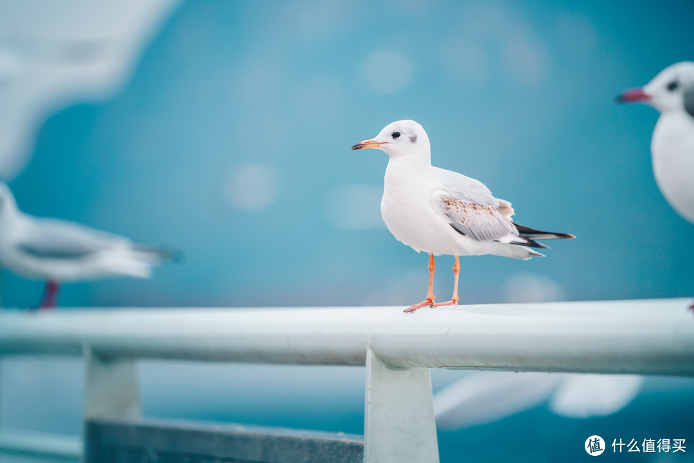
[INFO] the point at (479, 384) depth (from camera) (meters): 1.71
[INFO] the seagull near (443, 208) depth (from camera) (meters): 1.21
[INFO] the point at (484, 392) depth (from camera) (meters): 1.70
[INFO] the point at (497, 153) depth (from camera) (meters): 1.79
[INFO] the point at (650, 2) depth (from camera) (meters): 1.67
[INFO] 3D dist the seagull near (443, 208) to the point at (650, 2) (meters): 0.79
